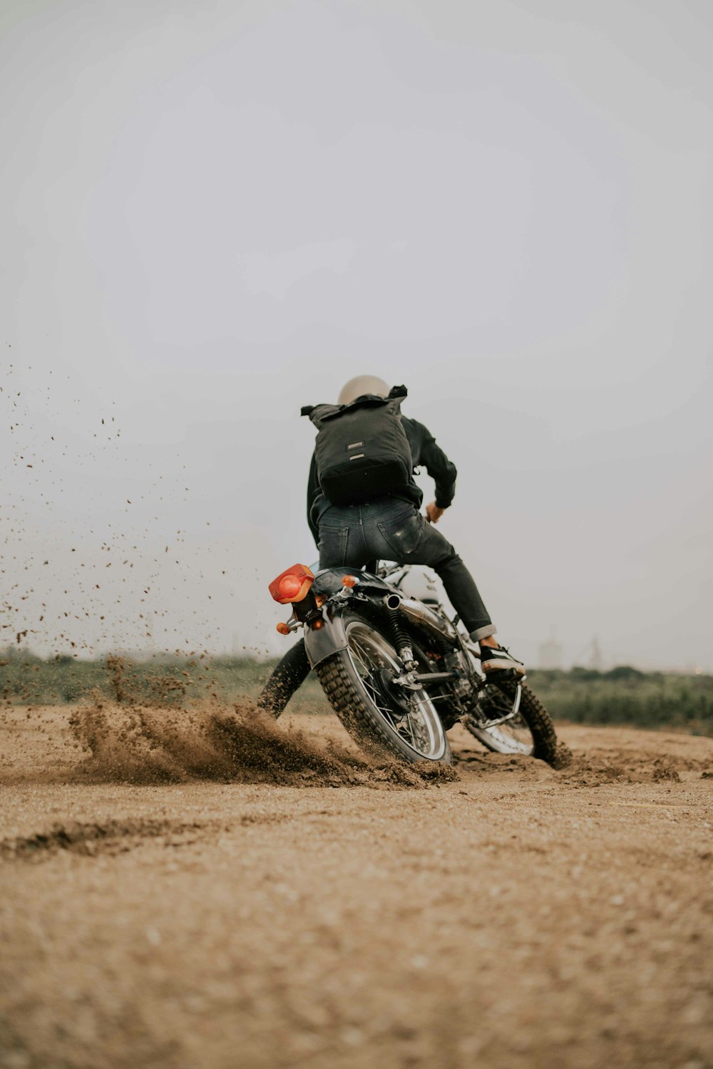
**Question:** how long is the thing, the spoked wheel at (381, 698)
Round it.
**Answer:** about 0.7 m

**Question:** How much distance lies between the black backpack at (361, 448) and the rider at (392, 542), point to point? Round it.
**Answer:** about 0.4 m

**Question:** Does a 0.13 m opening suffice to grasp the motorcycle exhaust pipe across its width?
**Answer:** yes

